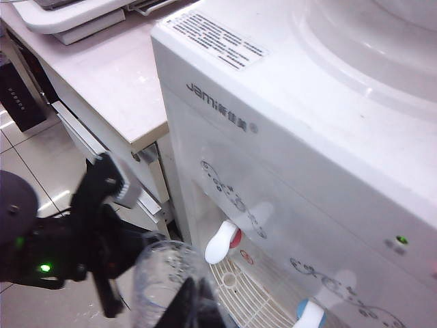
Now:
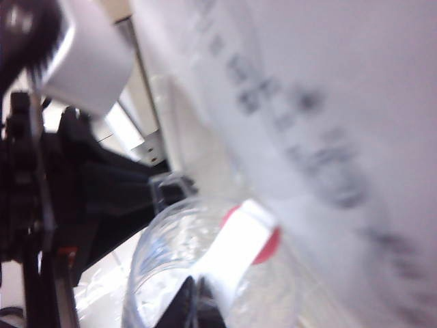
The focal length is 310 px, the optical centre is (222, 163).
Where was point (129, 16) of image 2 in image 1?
[156, 143]
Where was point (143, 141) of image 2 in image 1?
[160, 208]
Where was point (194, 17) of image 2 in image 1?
[201, 169]
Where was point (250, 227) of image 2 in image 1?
[226, 229]
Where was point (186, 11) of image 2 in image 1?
[198, 167]
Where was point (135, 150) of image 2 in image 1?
[157, 217]
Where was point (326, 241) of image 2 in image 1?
[244, 224]
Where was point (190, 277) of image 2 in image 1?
on the gripper
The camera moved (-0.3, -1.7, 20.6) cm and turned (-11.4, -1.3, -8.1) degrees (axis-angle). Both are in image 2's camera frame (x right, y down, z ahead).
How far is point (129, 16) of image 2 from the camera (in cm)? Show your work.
Same point in image 1: (156, 143)
Lens distortion: small
With the camera's turn undone = (156, 143) rotated by (11.4, 1.3, 8.1) degrees = (169, 71)
Parallax in y = 71 − 16 = 55 px
Pixels from centre = 71 − 163 = -92 px
Depth = (focal length × move down − pixels from centre × move ahead) / parallax = (310 × (-1.7) − (-92) × 20.6) / 55 = (-527 − (-1895.2)) / 55 = 1368.2 / 55 = 24.9 cm
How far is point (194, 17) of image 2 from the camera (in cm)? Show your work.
Same point in image 1: (201, 169)
Lens distortion: small
With the camera's turn undone = (201, 169) rotated by (11.4, 1.3, 8.1) degrees = (212, 104)
Parallax in y = 104 − 17 = 87 px
Pixels from centre = 104 − 163 = -59 px
Depth = (focal length × move down − pixels from centre × move ahead) / parallax = (310 × (-1.7) − (-59) × 20.6) / 87 = (-527 − (-1215.4)) / 87 = 688.4 / 87 = 7.9 cm
